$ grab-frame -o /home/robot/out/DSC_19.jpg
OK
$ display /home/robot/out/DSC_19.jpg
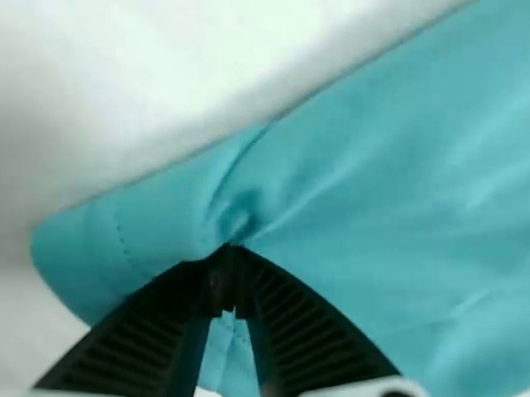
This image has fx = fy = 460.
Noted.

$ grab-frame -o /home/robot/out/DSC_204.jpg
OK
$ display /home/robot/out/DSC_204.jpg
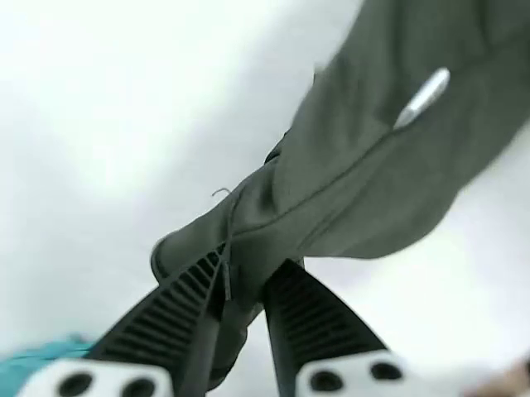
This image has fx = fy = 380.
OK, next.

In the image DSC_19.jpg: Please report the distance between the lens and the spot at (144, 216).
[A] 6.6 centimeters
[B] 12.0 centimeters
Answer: B
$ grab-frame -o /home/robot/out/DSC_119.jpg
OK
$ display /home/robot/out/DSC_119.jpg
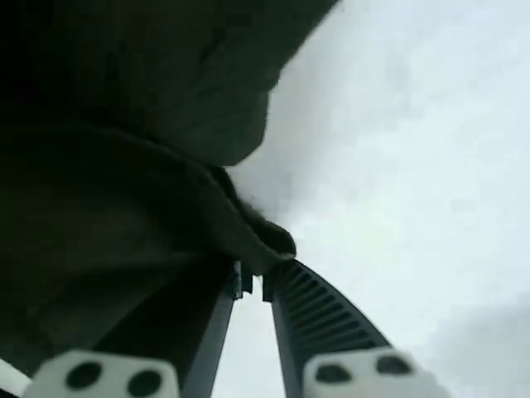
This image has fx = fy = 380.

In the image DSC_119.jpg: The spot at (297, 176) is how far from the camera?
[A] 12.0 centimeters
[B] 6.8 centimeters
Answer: A
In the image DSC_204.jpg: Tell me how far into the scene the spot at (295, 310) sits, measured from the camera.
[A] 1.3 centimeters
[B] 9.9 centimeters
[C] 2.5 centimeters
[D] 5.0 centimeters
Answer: B
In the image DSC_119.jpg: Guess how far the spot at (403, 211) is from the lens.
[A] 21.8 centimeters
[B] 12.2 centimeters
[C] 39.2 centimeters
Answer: B
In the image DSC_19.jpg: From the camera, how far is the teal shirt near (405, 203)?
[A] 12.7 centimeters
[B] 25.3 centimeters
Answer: A
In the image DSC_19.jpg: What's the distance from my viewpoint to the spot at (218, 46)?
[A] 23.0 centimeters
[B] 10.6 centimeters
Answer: B
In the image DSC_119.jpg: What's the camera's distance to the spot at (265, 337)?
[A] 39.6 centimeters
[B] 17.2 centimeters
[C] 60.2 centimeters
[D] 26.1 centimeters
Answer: B
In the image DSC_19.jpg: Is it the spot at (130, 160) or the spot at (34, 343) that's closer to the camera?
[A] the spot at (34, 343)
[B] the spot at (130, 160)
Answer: B
